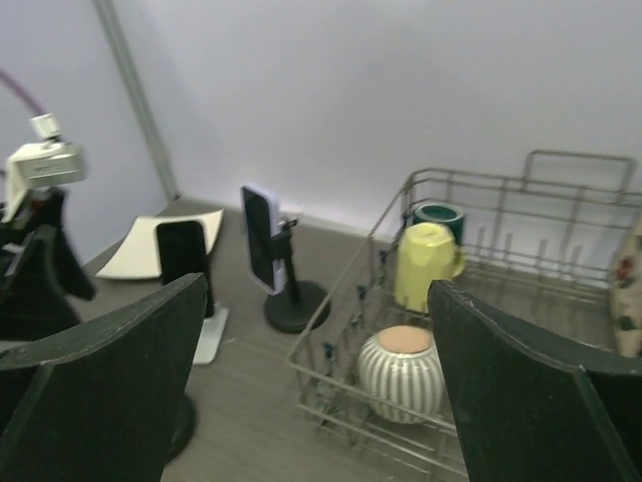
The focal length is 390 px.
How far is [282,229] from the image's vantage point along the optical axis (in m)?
0.52

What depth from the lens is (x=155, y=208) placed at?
3.418ft

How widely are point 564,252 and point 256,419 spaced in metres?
0.56

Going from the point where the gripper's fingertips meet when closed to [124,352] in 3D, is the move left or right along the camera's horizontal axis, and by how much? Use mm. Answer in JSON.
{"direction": "left", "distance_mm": 42}

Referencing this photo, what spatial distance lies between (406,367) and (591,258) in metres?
0.45

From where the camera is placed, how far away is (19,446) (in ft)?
0.20

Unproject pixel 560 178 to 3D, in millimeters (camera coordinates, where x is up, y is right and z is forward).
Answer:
(96, 364, 596)

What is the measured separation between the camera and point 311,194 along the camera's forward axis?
33.89 inches

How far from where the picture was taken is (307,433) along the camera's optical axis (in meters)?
0.48

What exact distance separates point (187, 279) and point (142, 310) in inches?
1.29

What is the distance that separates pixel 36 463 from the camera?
6.6 centimetres

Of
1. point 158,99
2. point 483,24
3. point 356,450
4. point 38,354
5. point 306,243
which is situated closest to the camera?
point 38,354

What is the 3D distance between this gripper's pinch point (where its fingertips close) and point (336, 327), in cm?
48.2

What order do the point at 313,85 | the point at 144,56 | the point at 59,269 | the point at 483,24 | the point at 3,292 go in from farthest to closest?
the point at 144,56 > the point at 313,85 > the point at 483,24 > the point at 59,269 > the point at 3,292

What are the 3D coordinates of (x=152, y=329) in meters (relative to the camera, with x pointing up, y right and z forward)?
(-0.024, -0.045, 0.103)

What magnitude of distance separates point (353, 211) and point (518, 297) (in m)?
0.36

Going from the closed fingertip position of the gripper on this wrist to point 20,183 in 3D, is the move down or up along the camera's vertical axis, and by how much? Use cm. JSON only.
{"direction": "up", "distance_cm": 6.3}

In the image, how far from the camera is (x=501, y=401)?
3.51 inches

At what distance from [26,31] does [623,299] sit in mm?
1070

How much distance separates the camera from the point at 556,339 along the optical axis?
86mm

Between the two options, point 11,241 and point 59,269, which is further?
point 59,269

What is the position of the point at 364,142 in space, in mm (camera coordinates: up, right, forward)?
(181, 78, 724)

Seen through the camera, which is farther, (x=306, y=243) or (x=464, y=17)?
(x=306, y=243)

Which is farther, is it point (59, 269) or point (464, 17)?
point (464, 17)

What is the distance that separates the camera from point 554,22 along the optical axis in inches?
19.46

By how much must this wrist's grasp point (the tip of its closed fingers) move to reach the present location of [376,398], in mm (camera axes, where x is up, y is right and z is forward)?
(-131, 54, 221)

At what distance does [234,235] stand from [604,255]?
685 mm
